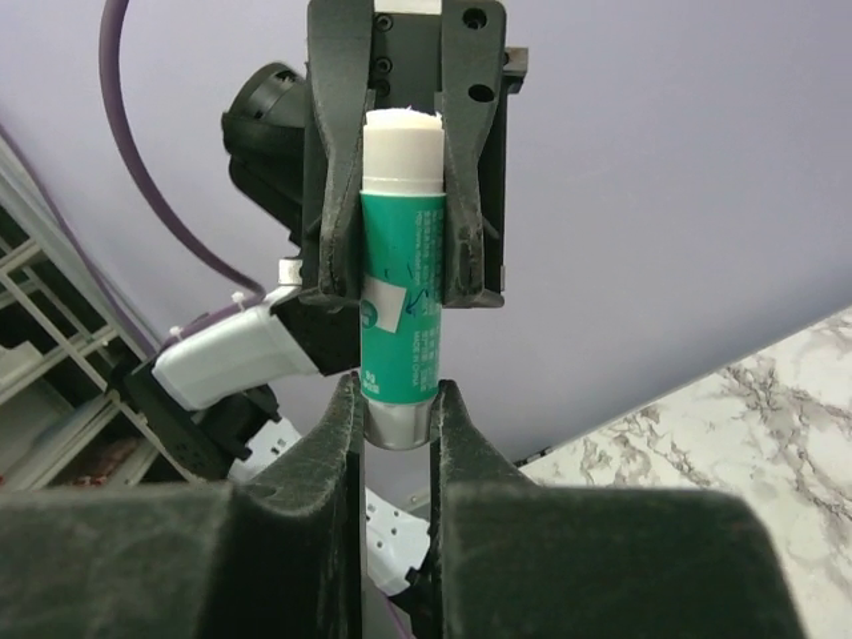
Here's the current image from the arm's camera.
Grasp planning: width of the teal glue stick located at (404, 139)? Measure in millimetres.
16 mm.
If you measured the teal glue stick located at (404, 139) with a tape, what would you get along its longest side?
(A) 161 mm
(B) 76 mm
(B) 76 mm
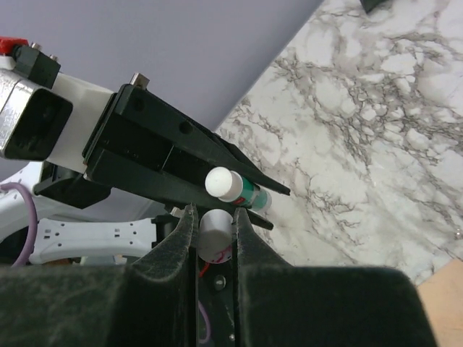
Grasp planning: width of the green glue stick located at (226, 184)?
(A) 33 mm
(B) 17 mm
(B) 17 mm
